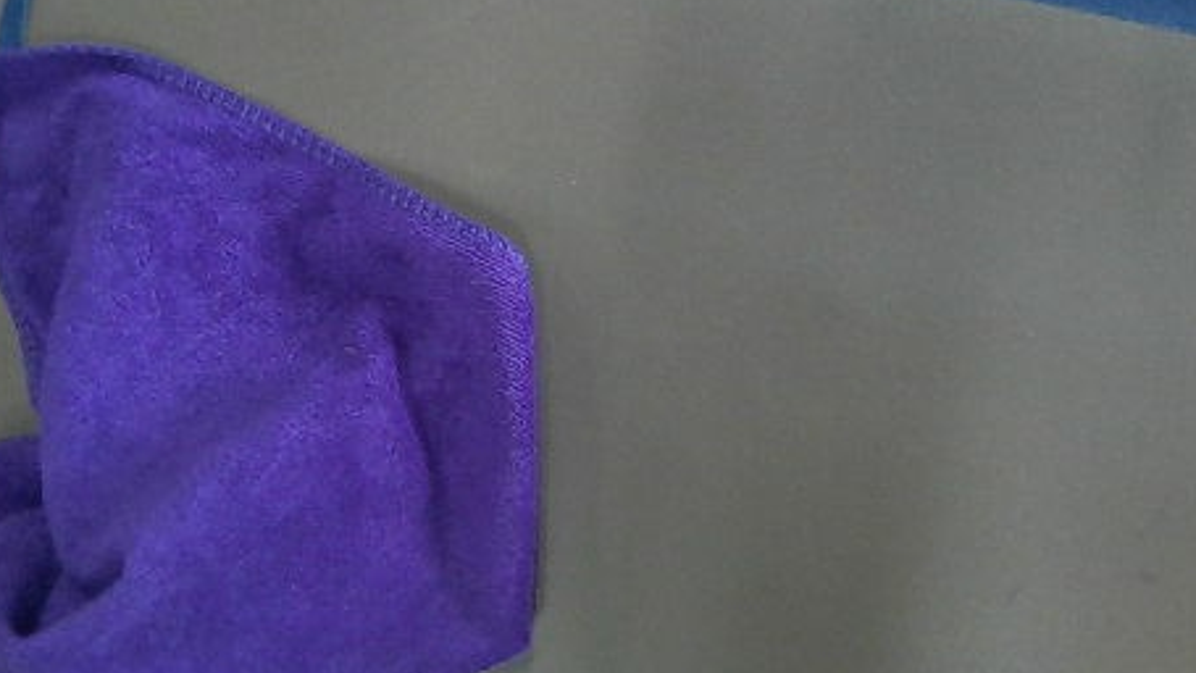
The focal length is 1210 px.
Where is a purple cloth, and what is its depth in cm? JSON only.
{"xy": [258, 537], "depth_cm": 28.9}
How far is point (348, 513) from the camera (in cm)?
31.0
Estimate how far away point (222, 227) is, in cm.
33.3
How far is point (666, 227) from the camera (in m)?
0.323
